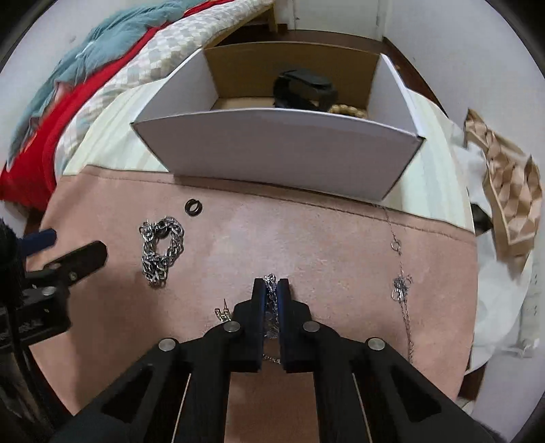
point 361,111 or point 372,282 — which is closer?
point 372,282

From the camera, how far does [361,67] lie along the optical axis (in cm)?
13.6

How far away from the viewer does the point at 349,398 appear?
0.140ft

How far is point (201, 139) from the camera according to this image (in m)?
0.118

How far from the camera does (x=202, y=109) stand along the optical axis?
7.17 inches

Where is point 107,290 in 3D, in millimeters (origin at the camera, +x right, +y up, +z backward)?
(-145, -53, -140)

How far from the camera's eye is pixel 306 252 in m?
0.137

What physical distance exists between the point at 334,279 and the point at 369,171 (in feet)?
0.237

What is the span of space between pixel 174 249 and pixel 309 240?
0.324 feet

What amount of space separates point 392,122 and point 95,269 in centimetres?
22.5

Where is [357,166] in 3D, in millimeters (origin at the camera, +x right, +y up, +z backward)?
(52, 39, -114)

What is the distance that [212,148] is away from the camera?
0.126m

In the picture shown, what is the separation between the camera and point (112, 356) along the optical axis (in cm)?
11.8

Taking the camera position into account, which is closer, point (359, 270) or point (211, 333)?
point (211, 333)

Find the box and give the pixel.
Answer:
[279,150]

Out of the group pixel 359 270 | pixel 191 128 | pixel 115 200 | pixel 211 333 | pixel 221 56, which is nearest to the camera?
pixel 211 333

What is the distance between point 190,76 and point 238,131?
110 mm

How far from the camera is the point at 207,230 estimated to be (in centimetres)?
15.0
